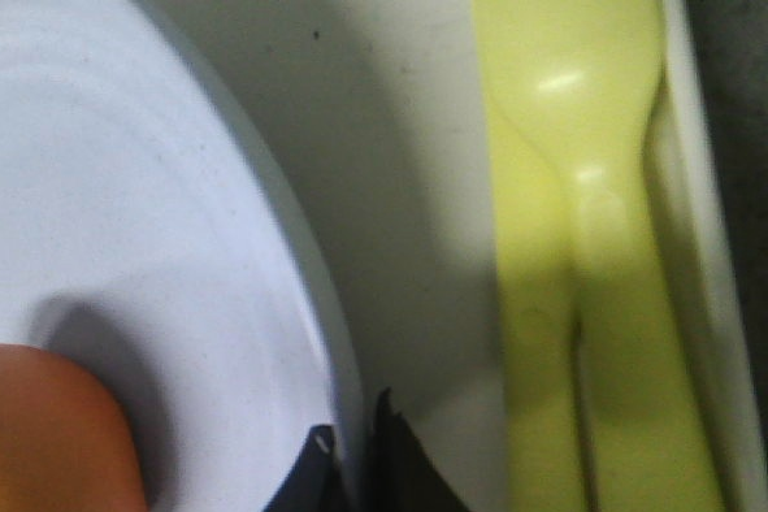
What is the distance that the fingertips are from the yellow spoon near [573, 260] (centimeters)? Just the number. 5.2
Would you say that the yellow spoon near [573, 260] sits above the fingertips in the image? yes
